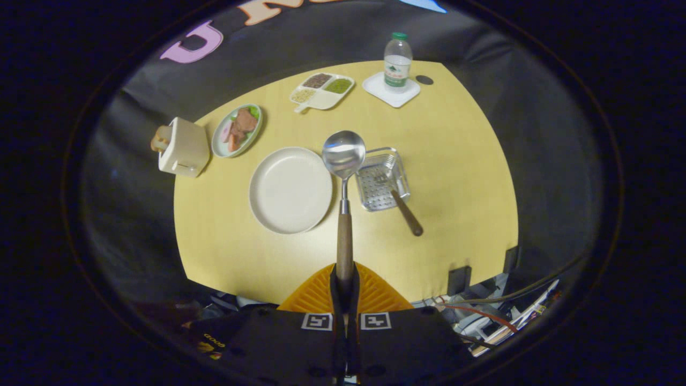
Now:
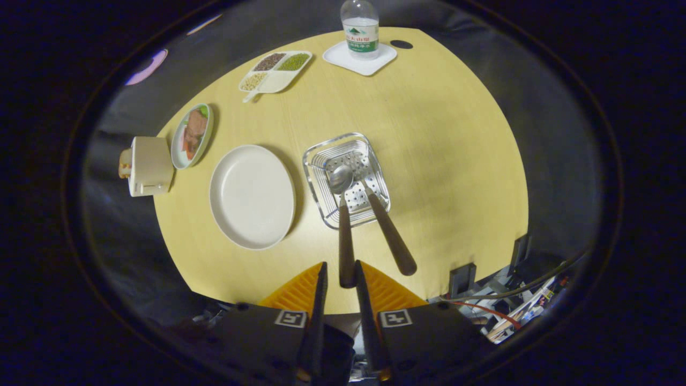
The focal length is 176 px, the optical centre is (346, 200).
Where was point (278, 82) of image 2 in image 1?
[326, 101]
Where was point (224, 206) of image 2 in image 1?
[260, 195]
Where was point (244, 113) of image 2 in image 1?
[293, 122]
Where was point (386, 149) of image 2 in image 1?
[406, 166]
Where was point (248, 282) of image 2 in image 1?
[261, 269]
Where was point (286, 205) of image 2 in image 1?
[324, 199]
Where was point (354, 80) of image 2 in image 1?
[385, 110]
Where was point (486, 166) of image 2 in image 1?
[482, 186]
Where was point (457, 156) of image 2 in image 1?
[459, 176]
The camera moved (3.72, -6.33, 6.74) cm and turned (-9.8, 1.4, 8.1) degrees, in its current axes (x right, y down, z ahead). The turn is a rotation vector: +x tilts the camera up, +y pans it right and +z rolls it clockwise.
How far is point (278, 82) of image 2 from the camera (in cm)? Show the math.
Same point in image 1: (326, 101)
Lens distortion: too large to triangulate
Depth by eye ≈ 26.4 cm
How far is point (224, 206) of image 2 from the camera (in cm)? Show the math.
Same point in image 1: (260, 195)
Lens distortion: too large to triangulate
Depth by eye ≈ 30.6 cm
